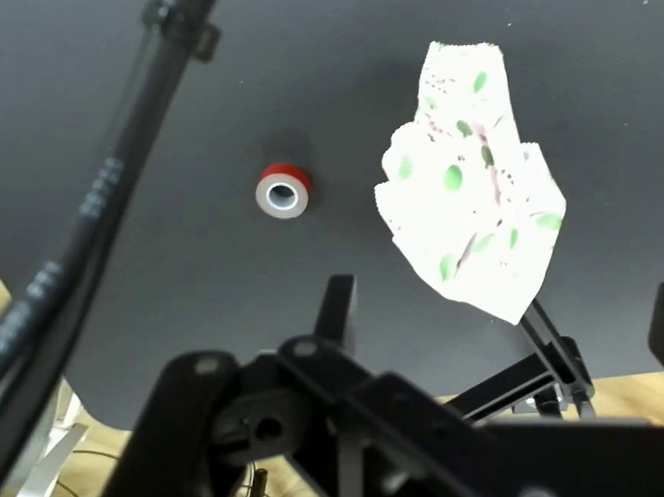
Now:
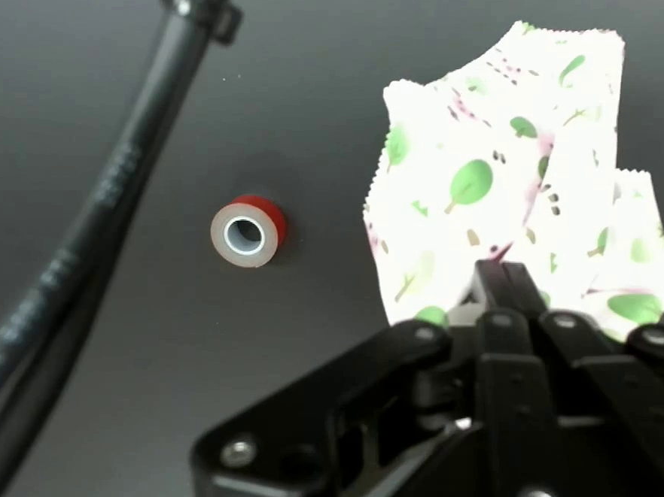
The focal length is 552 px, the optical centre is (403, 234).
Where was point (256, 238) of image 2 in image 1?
[290, 196]
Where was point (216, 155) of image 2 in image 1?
[248, 139]
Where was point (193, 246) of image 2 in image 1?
[243, 208]
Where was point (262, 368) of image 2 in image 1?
[309, 288]
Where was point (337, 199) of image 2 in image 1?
[347, 158]
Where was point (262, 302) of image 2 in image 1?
[302, 241]
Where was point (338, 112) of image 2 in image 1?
[337, 93]
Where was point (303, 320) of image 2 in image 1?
[335, 249]
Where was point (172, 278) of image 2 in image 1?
[230, 235]
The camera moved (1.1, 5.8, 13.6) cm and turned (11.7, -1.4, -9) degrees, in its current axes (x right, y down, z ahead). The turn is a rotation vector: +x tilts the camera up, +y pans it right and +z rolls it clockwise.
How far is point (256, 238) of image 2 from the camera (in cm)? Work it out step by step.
Match in image 1: (290, 196)
Lens distortion: small
With the camera's turn undone = (290, 196) rotated by (-11.7, 1.4, 9) degrees = (302, 292)
Parallax in y = 292 - 238 = 54 px
Pixels from centre = 292 - 234 = 58 px
Depth = (focal length × move down - pixels from centre × move ahead) / parallax = (552 × 5.8 - 58 × 13.6) / 54 = (3201.6 - 788.8) / 54 = 2412.8 / 54 = 44.7 cm
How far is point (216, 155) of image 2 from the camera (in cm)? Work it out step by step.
Match in image 1: (248, 139)
Lens distortion: small
With the camera's turn undone = (248, 139) rotated by (-11.7, 1.4, 9) degrees = (273, 231)
Parallax in y = 231 - 155 = 76 px
Pixels from centre = 231 - 234 = -3 px
Depth = (focal length × move down - pixels from centre × move ahead) / parallax = (552 × 5.8 - (-3) × 13.6) / 76 = (3201.6 - (-40.8)) / 76 = 3242.4 / 76 = 42.7 cm
